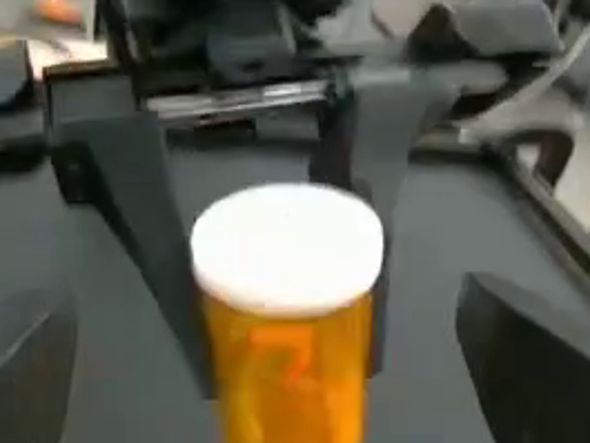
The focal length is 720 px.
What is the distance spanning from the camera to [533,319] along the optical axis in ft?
0.303

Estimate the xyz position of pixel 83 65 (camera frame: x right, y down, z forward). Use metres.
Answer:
(-0.057, -0.042, 0.186)

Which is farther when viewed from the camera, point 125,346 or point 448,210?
point 448,210

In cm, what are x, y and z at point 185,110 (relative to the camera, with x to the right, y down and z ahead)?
(-3.2, -3.2, 20.4)

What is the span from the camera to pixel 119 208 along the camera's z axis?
0.593 ft

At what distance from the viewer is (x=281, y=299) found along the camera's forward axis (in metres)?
0.152

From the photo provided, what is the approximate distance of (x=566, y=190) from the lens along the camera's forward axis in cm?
261.9

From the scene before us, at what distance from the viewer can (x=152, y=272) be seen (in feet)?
0.595

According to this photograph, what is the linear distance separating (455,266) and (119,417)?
0.306 metres

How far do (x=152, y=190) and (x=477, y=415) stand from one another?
34.2cm

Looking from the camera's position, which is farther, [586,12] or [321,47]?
[586,12]

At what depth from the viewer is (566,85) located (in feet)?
11.004

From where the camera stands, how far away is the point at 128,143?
17.9 centimetres

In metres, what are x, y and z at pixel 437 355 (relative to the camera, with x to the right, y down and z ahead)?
(0.092, 0.088, 0.502)

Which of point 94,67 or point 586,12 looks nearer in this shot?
point 94,67

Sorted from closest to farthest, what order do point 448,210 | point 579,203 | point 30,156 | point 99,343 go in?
point 30,156 → point 99,343 → point 448,210 → point 579,203

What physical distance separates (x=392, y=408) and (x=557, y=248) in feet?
0.877

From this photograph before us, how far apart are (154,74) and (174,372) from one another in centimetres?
26.9

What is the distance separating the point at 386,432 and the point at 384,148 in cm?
27.5

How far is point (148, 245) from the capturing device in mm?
182

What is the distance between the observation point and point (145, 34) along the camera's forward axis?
19.5 cm

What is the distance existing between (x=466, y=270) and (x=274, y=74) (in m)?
0.414

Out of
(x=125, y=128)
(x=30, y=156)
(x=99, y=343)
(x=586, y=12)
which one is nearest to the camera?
(x=125, y=128)
